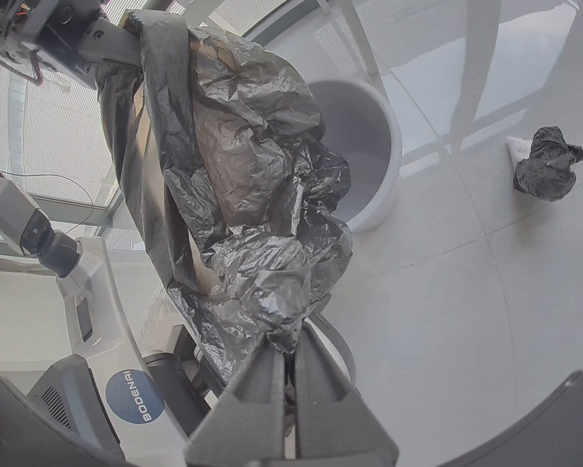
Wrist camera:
[request] From the surface at (368, 323), how far is the surface at (439, 253)? In centimetres, please. No need to be exact.
[reply] 20
[request] Depth of the surface at (368, 323) from the viewer? In centimetres, please. No need to be exact.
[reply] 42
[request] What's the range from the camera to the surface at (250, 82)? In centimetres, please. No need to be exact.
[reply] 11
[request] how far away is the surface at (427, 125) from the camera in this shot
In centimetres, please. No need to be exact.
[reply] 37
[request] How far from the camera would you say the surface at (439, 253) is? In centimetres, please. No need to be exact.
[reply] 36
[request] Checking: how far is the surface at (404, 79) from my camera right now? In centimetres, please. No need to be exact.
[reply] 39
[request] Camera-to-surface at (369, 310) range? In centimetres, please. No need to be exact.
[reply] 42
